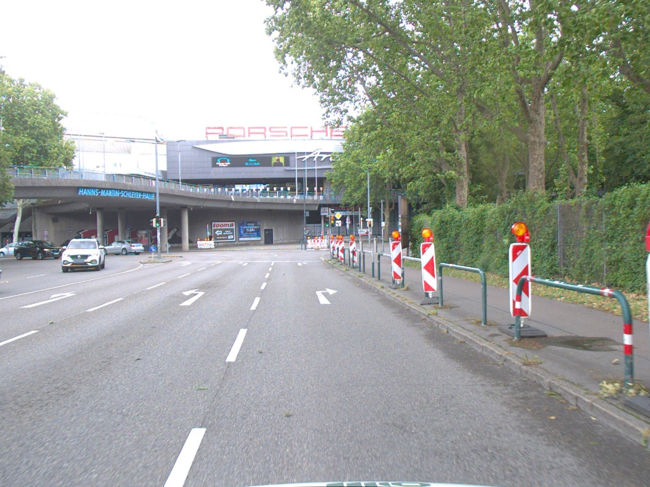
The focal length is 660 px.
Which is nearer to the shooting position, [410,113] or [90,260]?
[410,113]

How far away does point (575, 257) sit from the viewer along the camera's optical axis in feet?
53.5

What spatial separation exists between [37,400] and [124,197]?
60988 millimetres

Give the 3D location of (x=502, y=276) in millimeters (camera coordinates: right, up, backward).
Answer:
(5451, -967, -19967)

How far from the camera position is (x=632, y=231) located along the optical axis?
13308 millimetres

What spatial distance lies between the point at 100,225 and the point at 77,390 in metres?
77.7

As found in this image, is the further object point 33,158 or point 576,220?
point 33,158

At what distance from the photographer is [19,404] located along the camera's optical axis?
20.6 ft

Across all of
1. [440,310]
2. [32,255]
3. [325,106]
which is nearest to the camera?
[440,310]

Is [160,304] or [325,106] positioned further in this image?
[325,106]

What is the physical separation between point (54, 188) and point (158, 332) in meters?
49.0

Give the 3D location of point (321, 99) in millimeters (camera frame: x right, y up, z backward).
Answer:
(-168, 8018, -38308)

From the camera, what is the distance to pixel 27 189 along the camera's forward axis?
52514mm

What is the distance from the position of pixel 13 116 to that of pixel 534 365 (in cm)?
8054

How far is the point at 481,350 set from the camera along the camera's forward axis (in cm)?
907

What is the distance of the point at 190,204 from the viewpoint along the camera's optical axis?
79.4 metres

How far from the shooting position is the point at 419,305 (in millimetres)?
13924

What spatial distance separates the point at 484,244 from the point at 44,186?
41.9 metres

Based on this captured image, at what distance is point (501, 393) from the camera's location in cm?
646

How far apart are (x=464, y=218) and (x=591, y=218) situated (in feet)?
33.4

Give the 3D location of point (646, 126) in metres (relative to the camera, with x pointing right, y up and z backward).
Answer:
(6.79, 2.35, -13.64)

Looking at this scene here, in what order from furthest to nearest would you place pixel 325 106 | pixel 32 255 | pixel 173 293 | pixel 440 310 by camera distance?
1. pixel 32 255
2. pixel 325 106
3. pixel 173 293
4. pixel 440 310

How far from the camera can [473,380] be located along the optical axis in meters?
7.09
